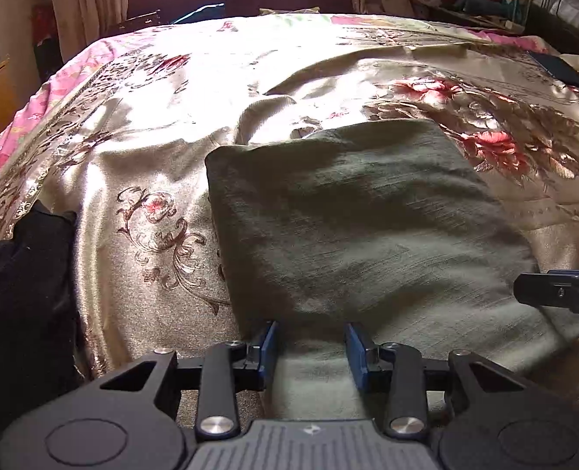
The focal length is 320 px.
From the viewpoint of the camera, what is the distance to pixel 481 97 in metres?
0.385

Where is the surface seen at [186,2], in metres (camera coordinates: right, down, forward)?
(-0.640, -1.412, 1.520)

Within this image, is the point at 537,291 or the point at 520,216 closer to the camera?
the point at 537,291

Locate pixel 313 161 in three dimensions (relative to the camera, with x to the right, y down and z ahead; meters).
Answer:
(0.016, -0.051, 0.222)

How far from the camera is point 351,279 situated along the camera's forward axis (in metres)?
0.173

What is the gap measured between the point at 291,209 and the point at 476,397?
0.156m

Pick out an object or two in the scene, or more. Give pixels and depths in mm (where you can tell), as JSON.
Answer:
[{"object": "black garment", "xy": [9, 299]}, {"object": "grey-green pants", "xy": [352, 234], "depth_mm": 193}, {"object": "gold floral bedspread", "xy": [169, 134], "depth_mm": 321}]

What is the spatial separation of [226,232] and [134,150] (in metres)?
0.185

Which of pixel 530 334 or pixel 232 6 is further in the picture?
pixel 232 6

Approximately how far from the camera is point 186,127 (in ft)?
1.087

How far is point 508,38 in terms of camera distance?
77.3cm

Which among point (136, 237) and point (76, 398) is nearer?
point (76, 398)

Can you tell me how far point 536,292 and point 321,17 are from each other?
1009 mm

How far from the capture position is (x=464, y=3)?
1.229m

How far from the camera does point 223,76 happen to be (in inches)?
17.91

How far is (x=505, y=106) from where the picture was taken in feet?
1.226

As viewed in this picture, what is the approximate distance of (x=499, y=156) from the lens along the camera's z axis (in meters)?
0.285

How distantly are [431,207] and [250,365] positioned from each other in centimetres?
16.0
